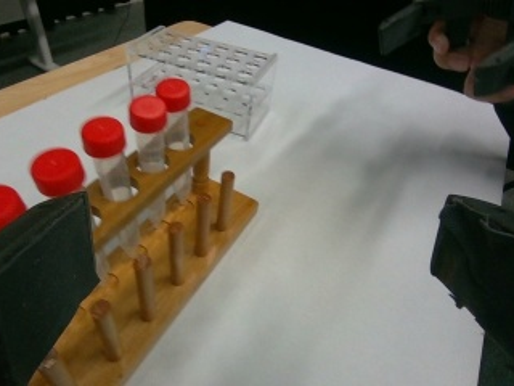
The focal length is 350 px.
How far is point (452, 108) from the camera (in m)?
0.490
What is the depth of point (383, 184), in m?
0.361
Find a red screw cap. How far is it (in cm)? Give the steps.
Location: (103, 135)
Edge pixels: (82, 136), (124, 136)
Size in pixels = 124 - 82 = 42 px
Real size ≈ 1.9 cm
Distance from the camera = focal length * real size / size in pixels = 350 * 1.9 / 42 = 15.8 cm
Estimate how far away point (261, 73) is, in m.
0.364
